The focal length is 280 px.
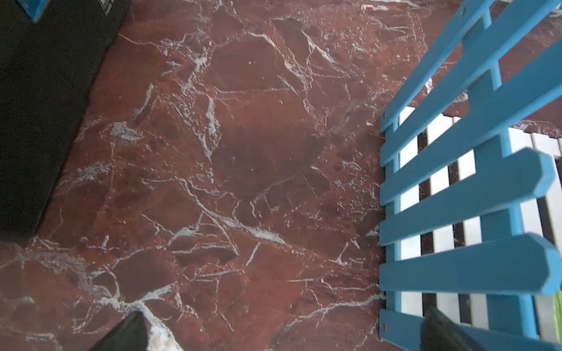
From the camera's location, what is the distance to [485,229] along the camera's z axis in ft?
0.46

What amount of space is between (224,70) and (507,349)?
12.08 inches

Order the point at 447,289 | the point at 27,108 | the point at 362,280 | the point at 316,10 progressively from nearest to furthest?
the point at 447,289, the point at 27,108, the point at 362,280, the point at 316,10

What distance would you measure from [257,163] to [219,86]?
0.09m

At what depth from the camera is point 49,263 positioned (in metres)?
0.24

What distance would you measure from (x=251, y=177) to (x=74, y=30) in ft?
0.65

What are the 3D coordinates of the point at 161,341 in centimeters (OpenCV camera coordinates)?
(-9.5, 12.3, 22.8)

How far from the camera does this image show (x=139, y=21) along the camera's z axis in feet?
1.05

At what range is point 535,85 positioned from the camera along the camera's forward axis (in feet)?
0.39

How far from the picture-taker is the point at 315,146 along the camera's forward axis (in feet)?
0.96

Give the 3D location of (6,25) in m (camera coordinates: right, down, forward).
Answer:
(-0.169, -0.087, 0.169)

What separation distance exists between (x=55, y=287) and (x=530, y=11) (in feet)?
1.17

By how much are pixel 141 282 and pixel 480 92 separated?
0.915 feet

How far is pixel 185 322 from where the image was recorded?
9.20 inches

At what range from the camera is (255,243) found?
0.26m

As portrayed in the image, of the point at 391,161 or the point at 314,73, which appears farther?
the point at 314,73

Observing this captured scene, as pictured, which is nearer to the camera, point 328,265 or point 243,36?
point 328,265

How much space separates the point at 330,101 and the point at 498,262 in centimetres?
22.7

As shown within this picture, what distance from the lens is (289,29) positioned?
339 mm

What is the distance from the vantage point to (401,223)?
0.23 m

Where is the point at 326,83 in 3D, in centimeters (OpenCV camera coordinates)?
(5.3, -10.1, 32.0)

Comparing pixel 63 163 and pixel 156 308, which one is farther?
pixel 63 163

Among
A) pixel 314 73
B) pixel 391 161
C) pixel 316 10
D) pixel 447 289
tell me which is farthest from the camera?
pixel 316 10
